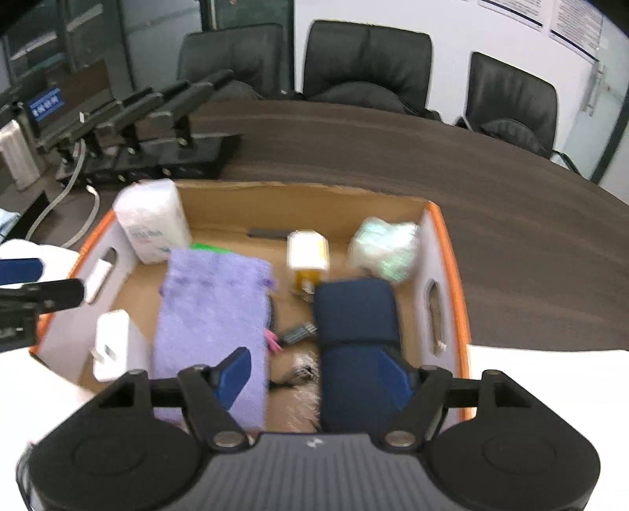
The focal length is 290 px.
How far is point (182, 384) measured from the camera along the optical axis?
0.081 meters

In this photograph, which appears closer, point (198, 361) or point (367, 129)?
point (198, 361)

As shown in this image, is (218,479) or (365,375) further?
(365,375)

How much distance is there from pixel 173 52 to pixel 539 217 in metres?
3.342

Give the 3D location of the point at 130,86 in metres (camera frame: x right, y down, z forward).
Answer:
(-2.200, -2.334, 2.326)

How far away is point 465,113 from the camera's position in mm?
967

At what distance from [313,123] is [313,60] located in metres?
0.609

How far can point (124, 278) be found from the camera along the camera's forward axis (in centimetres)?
27.2

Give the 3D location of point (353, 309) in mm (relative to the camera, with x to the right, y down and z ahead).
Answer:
(29, 20, 223)

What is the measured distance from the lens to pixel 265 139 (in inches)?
18.56

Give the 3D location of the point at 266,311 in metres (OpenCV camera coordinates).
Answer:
(-0.038, 0.021, 0.219)

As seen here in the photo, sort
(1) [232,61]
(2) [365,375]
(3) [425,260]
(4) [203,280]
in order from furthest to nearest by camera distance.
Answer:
(1) [232,61], (3) [425,260], (4) [203,280], (2) [365,375]

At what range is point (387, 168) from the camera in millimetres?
417

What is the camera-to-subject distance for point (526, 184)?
16.91 inches

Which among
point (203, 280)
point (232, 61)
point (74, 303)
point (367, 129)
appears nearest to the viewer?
point (74, 303)

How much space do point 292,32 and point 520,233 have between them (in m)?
2.561

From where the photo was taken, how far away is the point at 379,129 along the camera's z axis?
1.664ft

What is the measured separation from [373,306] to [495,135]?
119.6 cm

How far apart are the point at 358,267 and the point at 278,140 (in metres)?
0.329

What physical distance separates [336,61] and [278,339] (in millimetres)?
1063

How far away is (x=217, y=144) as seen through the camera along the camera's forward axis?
36.9 cm

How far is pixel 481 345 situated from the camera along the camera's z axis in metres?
0.244

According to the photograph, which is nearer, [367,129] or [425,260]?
[425,260]
